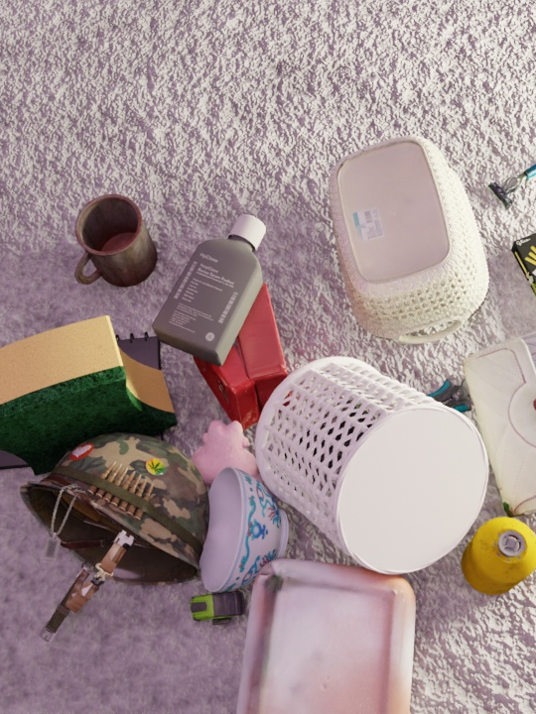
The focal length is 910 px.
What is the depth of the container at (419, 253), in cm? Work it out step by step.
Edge pixels: (383, 142), (433, 341)
True span ≈ 26.0 cm
Apparent span = √((433 - 383)² + (341 - 142)²) = 205 px
Distance from the camera = focal length × true span / apparent span = 910 × 26.0 / 205 = 115.4 cm
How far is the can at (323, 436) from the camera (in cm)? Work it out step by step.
Edge pixels: (264, 411), (384, 411)
True span ≈ 14.8 cm
Apparent span = 384 - 264 = 120 px
Distance from the camera = focal length × true span / apparent span = 910 × 14.8 / 120 = 112.2 cm
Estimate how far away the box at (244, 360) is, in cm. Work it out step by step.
Edge pixels: (264, 283), (243, 428)
True span ≈ 18.0 cm
Apparent span = √((264 - 243)² + (428 - 283)²) = 147 px
Distance from the camera = focal length × true span / apparent span = 910 × 18.0 / 147 = 111.4 cm
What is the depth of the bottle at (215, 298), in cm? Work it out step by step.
Edge pixels: (255, 216), (182, 351)
True span ≈ 17.6 cm
Apparent span = √((255 - 182)² + (351 - 216)²) = 153 px
Distance from the camera = focal length × true span / apparent span = 910 × 17.6 / 153 = 104.7 cm
